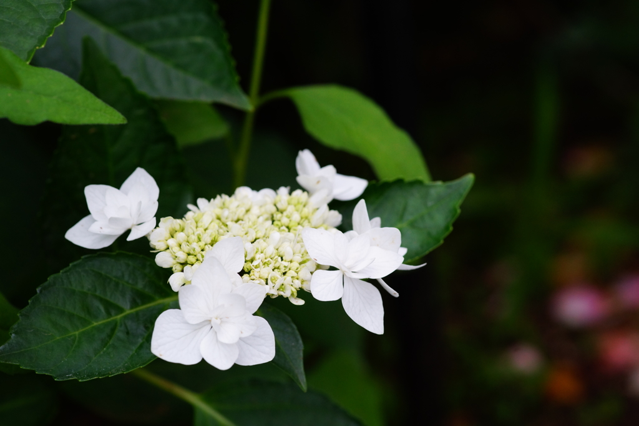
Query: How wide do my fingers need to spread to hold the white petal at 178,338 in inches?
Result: Roughly 0.6 inches.
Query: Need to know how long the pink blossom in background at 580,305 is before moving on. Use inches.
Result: 2.1 inches.
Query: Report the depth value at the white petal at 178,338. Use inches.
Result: It's 9.1 inches away.
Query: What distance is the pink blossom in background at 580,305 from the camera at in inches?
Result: The pink blossom in background at 580,305 sits about 27.6 inches away.
